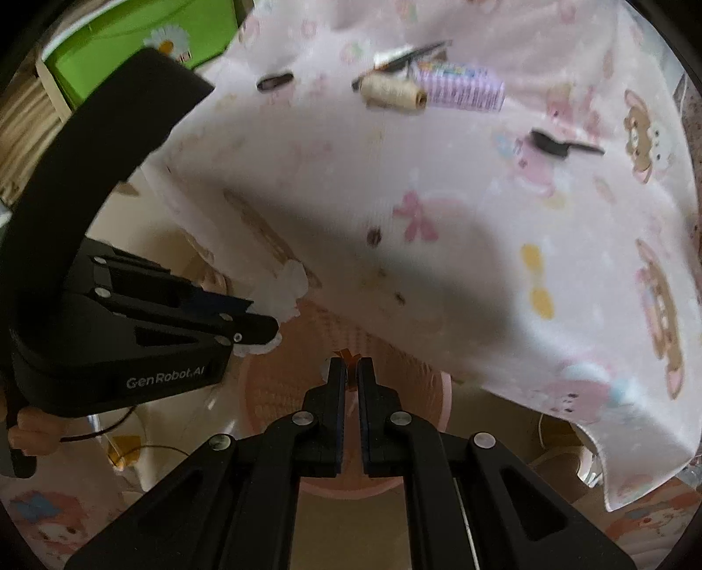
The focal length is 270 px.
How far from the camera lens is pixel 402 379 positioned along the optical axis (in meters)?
0.449

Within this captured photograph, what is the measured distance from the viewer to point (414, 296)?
4.37 inches

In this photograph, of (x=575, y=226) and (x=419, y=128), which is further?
(x=419, y=128)

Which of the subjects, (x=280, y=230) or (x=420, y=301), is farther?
(x=280, y=230)

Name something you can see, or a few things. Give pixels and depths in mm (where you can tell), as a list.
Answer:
- small orange scrap [347, 354]
- pink basket [432, 397]: 301 mm

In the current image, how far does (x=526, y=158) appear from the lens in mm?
128

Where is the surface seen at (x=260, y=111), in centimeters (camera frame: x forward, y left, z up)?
(18.4, 7.8, 16.0)

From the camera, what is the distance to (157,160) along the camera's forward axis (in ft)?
0.597

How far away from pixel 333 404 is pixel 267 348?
0.100 m

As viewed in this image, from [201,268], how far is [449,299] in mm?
674

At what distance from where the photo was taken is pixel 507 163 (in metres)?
0.125

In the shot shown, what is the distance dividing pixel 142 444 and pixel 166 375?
0.680 meters

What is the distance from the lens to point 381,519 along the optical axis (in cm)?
36.7

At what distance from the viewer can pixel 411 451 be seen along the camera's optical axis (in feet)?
0.202

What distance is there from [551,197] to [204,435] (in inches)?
26.00

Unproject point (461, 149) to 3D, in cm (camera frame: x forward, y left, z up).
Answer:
(13.2, -6.5, 8.6)

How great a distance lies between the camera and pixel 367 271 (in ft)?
0.389

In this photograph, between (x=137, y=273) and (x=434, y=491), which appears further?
(x=137, y=273)
